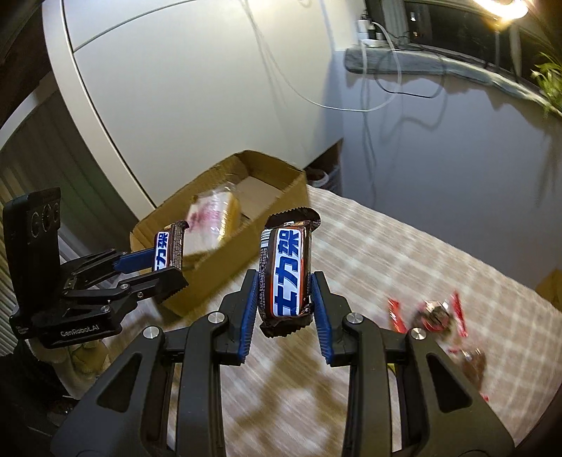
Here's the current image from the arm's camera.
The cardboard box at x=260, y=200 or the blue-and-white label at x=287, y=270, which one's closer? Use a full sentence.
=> Weighing the blue-and-white label at x=287, y=270 against the cardboard box at x=260, y=200 for camera distance, the nearer is the blue-and-white label.
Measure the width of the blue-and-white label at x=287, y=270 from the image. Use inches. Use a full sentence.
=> To grasp the blue-and-white label at x=287, y=270, the gripper must open about 0.6 inches.
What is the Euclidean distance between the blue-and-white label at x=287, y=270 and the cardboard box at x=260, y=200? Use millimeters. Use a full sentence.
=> The distance separating the blue-and-white label at x=287, y=270 and the cardboard box at x=260, y=200 is roughly 260 millimeters.
